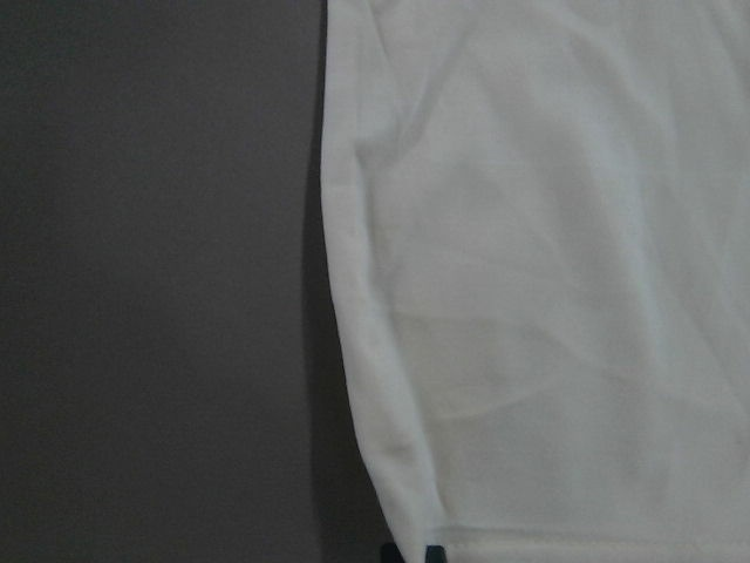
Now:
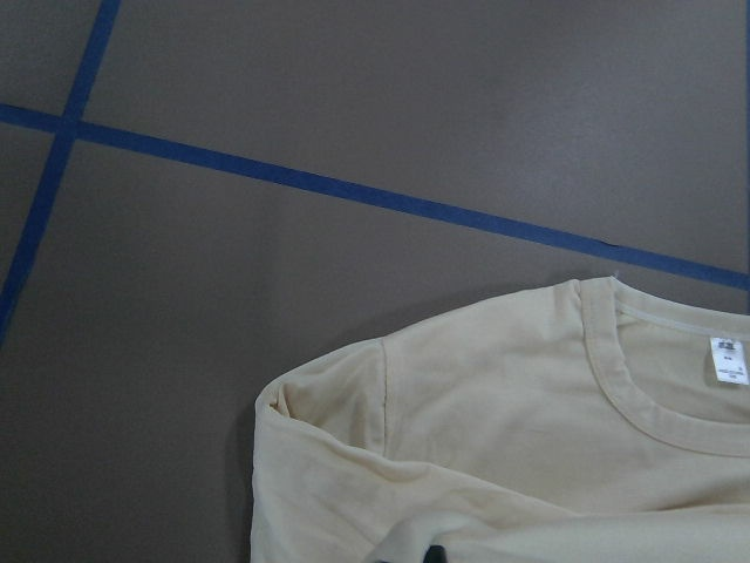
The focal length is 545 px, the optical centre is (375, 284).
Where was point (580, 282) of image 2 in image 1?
out of view
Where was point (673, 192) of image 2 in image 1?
out of view
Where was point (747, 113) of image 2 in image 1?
out of view
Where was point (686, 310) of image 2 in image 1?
out of view
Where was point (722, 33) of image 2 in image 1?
out of view
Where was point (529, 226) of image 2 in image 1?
out of view
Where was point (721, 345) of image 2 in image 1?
out of view
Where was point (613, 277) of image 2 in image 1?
out of view
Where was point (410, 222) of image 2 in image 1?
out of view
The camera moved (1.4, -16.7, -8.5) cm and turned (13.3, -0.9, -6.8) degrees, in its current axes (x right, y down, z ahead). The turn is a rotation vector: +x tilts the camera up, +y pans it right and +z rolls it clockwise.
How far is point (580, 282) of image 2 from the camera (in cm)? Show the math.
In image 1: out of view, so can't triangulate
Estimated depth ~ 30.3 cm
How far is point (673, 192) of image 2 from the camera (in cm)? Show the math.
In image 1: out of view, so can't triangulate
Estimated depth ~ 32.9 cm
